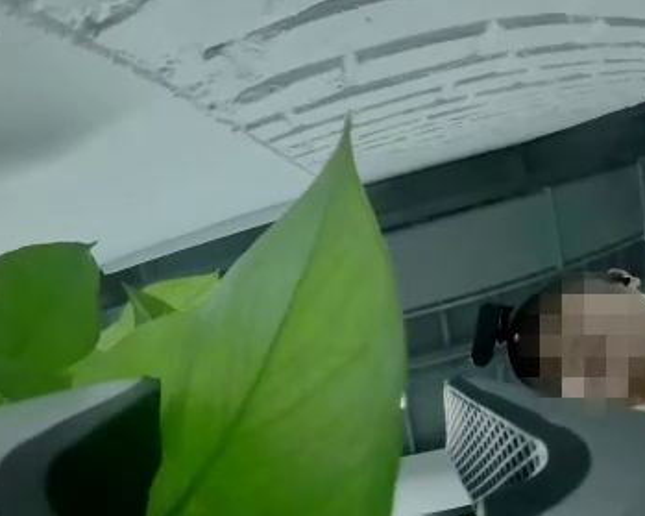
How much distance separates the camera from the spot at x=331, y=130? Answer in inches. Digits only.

14.9

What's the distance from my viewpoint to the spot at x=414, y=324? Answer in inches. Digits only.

90.5

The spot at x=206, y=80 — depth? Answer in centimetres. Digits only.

16.1

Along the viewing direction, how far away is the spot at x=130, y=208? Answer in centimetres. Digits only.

42.9

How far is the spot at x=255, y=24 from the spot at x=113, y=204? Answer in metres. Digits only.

0.380

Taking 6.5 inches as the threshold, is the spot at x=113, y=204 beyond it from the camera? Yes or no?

Yes.

